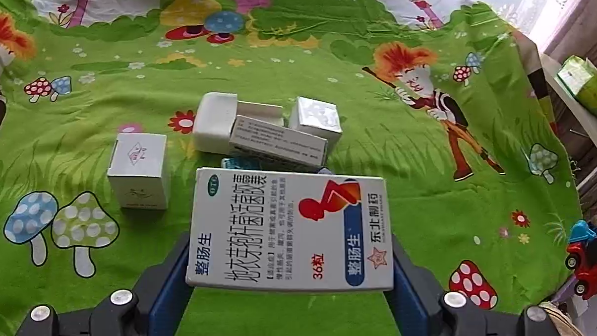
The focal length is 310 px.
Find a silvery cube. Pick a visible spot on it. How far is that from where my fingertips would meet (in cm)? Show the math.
Where the fingertips would meet: at (286, 235), depth ≈ 13.1 cm
Silvery cube: at (317, 117), depth ≈ 27.1 cm
Forward = object depth − fingertip depth = 27.1 − 13.1 = 14.0 cm
Right of the fingertips ≈ 2.8 cm
Down from the fingertips ≈ -6.9 cm
Total distance = √(forward² + right² + down²) = √(14.0² + 2.8² + (-6.9)²) = 15.9 cm
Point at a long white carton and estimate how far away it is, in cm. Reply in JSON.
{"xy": [277, 143], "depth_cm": 22.6}
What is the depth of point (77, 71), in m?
0.295
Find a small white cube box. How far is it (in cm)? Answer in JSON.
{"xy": [140, 170], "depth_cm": 18.9}
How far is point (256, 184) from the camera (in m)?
0.099
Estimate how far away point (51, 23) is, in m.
0.292
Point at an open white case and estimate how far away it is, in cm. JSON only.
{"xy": [215, 123], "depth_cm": 25.8}
